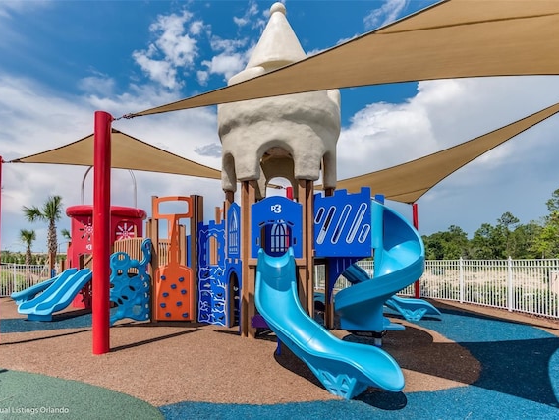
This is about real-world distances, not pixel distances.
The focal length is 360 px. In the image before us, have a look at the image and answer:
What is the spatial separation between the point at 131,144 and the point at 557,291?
1164 cm

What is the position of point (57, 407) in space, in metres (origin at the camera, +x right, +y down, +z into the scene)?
(-2.44, 2.17, 3.98)

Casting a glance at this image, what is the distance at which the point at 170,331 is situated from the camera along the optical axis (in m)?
8.01

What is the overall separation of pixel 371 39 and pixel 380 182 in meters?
8.38

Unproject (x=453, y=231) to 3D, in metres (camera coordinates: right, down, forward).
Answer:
(21.14, 2.63, 44.00)

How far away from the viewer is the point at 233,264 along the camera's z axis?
8342mm

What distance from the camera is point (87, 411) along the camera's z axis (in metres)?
3.89

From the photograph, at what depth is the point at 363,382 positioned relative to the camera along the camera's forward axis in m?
4.18

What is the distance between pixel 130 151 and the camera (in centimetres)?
934

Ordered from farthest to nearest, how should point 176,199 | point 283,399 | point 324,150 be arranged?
point 176,199 → point 324,150 → point 283,399

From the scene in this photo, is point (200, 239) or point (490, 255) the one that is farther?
point (490, 255)

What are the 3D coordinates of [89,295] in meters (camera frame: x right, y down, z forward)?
(-6.17, 2.78, 11.75)

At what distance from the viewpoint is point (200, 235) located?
31.0ft

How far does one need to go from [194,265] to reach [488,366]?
263 inches

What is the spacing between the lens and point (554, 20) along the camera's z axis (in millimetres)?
3758

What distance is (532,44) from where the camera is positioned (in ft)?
13.5

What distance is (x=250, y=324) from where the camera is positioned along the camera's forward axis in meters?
7.54

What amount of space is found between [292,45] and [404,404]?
24.4 feet

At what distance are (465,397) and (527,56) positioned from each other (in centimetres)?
418

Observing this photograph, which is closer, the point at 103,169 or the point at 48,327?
the point at 103,169

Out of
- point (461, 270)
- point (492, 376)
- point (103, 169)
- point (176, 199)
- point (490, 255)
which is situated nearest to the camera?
point (492, 376)

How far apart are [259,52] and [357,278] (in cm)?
586
